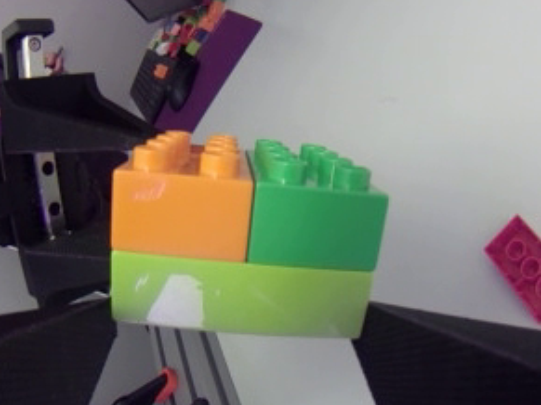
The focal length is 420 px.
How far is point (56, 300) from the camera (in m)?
0.174
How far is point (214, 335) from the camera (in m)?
0.464
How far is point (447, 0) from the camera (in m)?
0.349
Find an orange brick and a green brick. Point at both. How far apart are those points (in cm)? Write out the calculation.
Orange brick: at (183, 184), depth ~ 9.2 cm
Green brick: at (318, 210), depth ~ 9.3 cm
Offset in the image plane ~ 3.1 cm
Depth offset = 9.3 - 9.2 = 0.1 cm
Total distance = sqrt(offset in the image plane**2 + depth offset**2) = sqrt(3.1**2 + 0.1**2) = 3.1 cm
